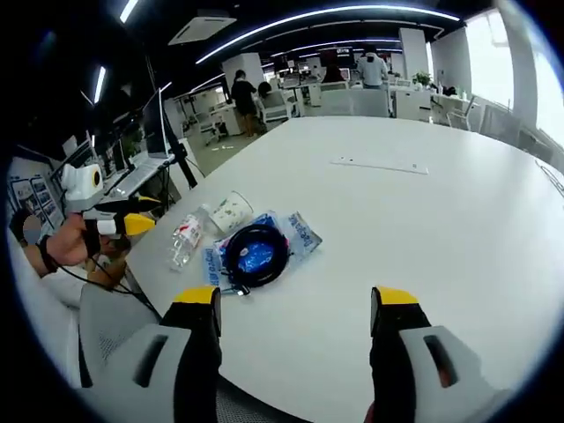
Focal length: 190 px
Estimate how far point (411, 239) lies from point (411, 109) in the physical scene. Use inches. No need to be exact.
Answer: 126 inches
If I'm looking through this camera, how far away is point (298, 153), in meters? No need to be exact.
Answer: 0.66 meters
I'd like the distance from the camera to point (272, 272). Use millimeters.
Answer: 276 millimeters
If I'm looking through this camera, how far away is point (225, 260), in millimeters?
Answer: 291 millimeters
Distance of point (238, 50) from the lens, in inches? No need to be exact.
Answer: 147 inches
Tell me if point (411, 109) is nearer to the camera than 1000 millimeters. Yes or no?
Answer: No
